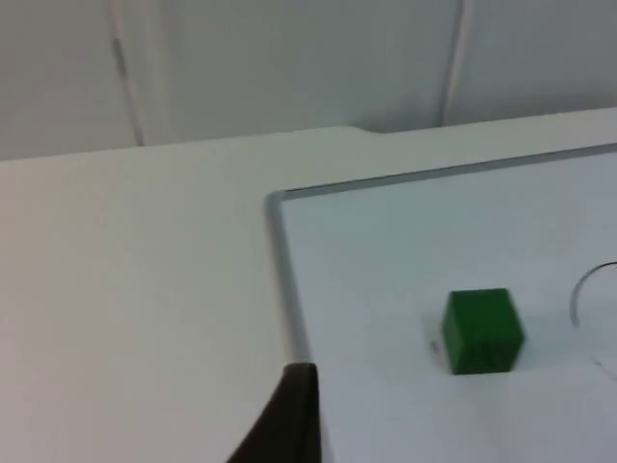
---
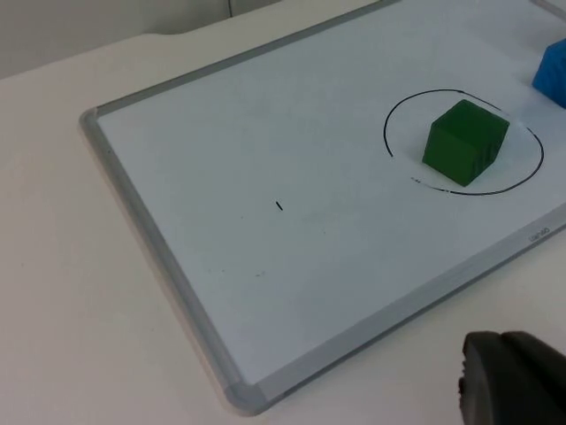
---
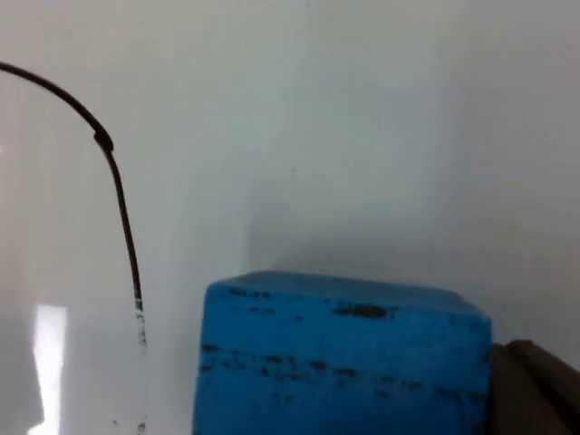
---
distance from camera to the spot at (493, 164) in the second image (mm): 528
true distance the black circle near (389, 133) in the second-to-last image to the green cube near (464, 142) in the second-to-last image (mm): 98
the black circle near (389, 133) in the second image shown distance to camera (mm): 563
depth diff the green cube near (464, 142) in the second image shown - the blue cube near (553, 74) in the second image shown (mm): -89
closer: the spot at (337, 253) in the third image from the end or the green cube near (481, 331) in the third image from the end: green cube near (481, 331) in the third image from the end
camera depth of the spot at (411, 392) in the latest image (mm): 96
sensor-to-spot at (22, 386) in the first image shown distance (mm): 483
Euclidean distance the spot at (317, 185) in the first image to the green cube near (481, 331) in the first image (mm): 279
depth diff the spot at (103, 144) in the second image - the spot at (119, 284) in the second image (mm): 113
